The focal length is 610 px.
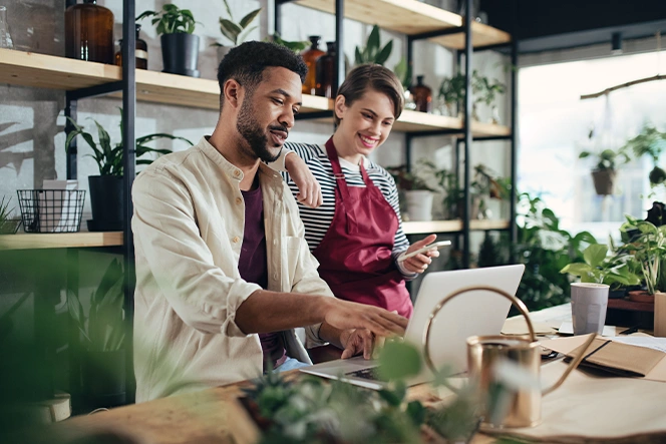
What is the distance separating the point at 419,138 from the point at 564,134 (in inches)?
43.6

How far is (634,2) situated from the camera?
3678mm

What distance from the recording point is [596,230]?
4145 millimetres

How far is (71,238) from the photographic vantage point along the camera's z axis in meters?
1.88

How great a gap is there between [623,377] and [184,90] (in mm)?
1744

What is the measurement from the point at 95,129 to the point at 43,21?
41 cm

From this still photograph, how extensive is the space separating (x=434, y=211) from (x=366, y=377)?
289 centimetres

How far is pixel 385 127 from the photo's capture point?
7.72 feet

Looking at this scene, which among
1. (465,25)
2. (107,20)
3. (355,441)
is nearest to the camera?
(355,441)

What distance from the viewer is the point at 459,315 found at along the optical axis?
103cm

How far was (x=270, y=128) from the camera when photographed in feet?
5.56

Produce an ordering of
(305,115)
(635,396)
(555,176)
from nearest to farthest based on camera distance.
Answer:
1. (635,396)
2. (305,115)
3. (555,176)

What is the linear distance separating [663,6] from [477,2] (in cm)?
113

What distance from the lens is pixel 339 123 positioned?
2404 millimetres

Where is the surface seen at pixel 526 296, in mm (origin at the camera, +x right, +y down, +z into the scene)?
(1174, 451, 3729)

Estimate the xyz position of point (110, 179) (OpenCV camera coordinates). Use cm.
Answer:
(-74, -14, 204)

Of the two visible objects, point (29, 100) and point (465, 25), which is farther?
point (465, 25)

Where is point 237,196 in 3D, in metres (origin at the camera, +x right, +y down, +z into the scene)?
(-0.25, -0.07, 1.62)

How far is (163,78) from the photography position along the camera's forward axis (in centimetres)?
216

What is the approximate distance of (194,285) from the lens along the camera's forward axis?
1.24 m

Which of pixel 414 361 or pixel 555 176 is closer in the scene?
pixel 414 361

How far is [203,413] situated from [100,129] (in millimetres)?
1844

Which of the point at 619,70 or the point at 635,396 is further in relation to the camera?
the point at 619,70
